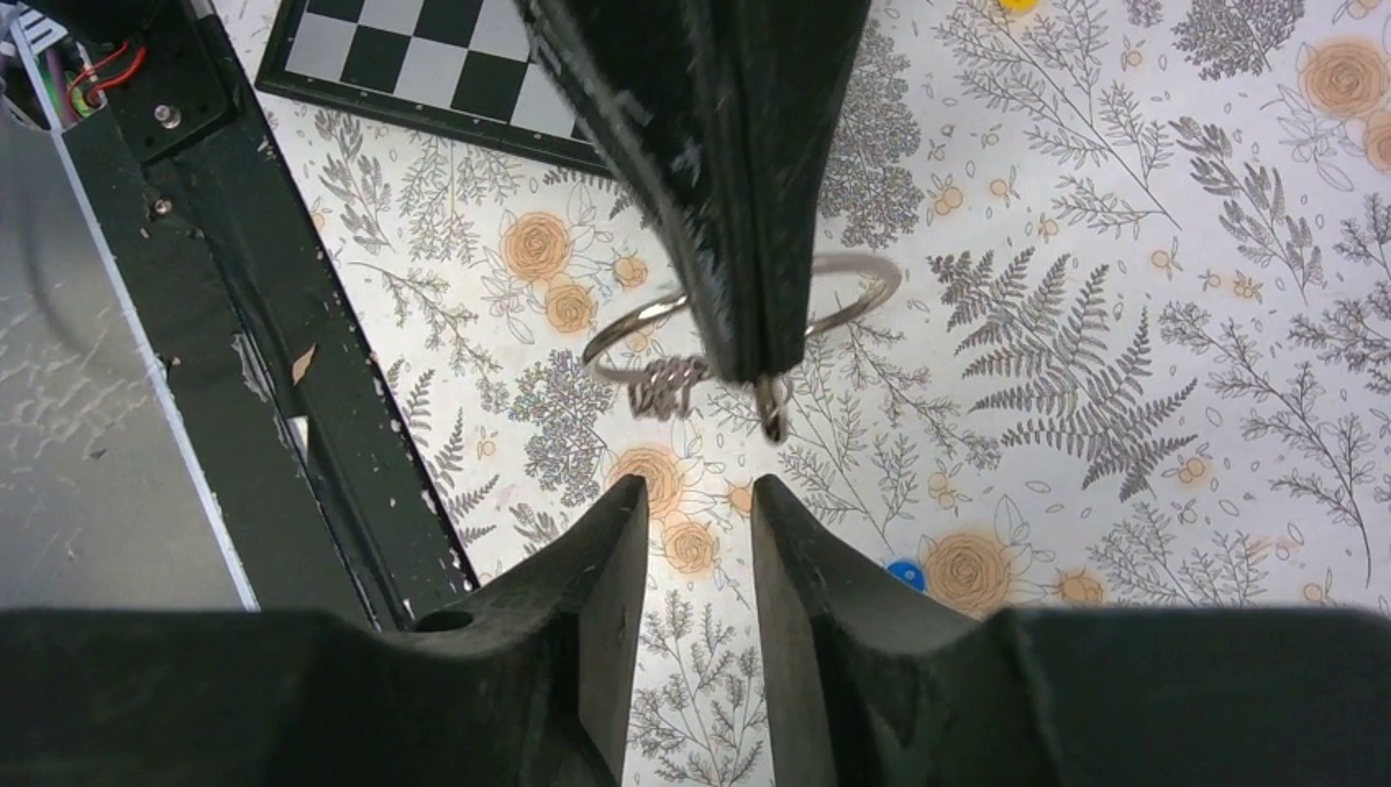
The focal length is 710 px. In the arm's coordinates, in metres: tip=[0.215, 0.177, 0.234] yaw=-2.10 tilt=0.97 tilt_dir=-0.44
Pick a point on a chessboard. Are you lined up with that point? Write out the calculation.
Chessboard: pixel (417, 64)
Where the gripper would land, going straight down: (759, 476)
Offset right in the image ~ -0.187 m
Offset up in the image ~ 0.231 m
Image right, in the arm's axes = (cos(yaw), sin(yaw)) = (cos(-2.10), sin(-2.10)) = (-0.505, -0.863)
Image up, in the arm's axes = (-sin(yaw), cos(yaw)) = (0.863, -0.505)
Move = offset right * image right + offset up * image up = -0.187 * (-0.505, -0.863) + 0.231 * (0.863, -0.505) = (0.294, 0.045) m
New position = tip + move = (0.215, 0.177) + (0.294, 0.045) = (0.509, 0.222) m
Length of the move = sqrt(0.294**2 + 0.045**2) = 0.297 m
Lined up (within 0.02 m)? 0.297 >= 0.02, so no
